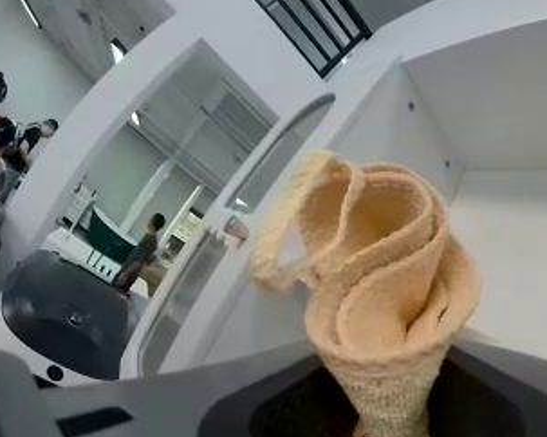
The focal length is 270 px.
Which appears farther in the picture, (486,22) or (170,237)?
(170,237)

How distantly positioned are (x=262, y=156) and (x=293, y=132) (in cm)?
7.4

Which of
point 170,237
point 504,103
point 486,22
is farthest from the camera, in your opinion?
point 170,237

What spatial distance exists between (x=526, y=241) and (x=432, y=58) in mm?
283

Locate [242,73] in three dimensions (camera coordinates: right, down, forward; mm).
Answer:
(-235, -877, 1646)

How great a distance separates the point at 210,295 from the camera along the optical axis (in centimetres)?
29.9

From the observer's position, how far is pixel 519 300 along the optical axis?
232mm

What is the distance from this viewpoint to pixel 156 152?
6.047 meters

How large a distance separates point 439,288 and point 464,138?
0.378 m

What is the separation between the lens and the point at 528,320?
0.696 feet

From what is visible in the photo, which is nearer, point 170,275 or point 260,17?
point 170,275

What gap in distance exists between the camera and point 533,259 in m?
0.236

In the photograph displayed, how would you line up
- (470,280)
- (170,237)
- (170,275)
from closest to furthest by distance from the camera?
(470,280), (170,275), (170,237)

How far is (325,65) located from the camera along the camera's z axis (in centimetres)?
204.1

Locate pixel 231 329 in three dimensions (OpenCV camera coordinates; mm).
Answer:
(-46, 110, 282)

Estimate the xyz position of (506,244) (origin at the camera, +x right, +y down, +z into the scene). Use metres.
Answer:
(0.308, 0.041, 0.277)

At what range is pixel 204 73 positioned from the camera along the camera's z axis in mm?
2215

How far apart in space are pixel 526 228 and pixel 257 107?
1826 mm

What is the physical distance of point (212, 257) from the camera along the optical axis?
0.404m

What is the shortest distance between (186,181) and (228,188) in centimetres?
621.3

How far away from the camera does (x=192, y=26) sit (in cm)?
151.1

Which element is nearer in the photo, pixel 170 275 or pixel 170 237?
pixel 170 275

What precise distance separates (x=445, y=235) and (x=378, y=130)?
279 mm
